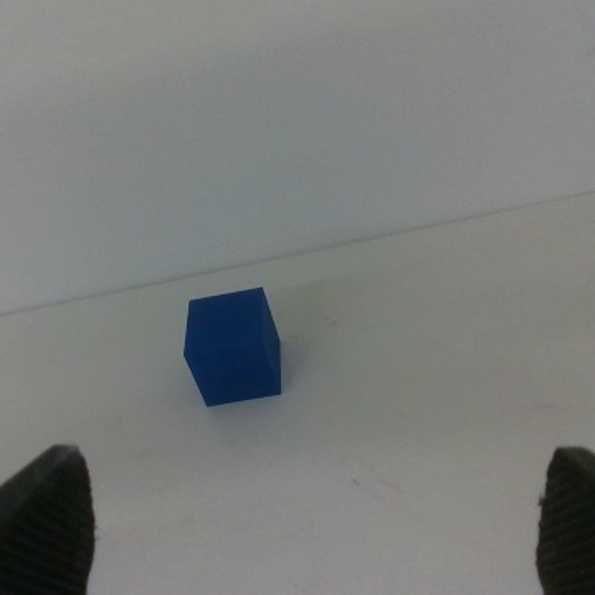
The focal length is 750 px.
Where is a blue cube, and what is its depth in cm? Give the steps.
Position in the image: (232, 352)
Edges: (221, 294), (241, 400)
Size in the image = sqrt((241 - 221)^2 + (400 - 294)^2) = 108 px
True size: about 7.1 cm
Depth = focal length * true size / size in the image = 750 * 7.1 / 108 = 49.3 cm
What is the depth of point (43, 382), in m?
0.553
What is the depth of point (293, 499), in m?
0.431
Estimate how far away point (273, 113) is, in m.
0.529
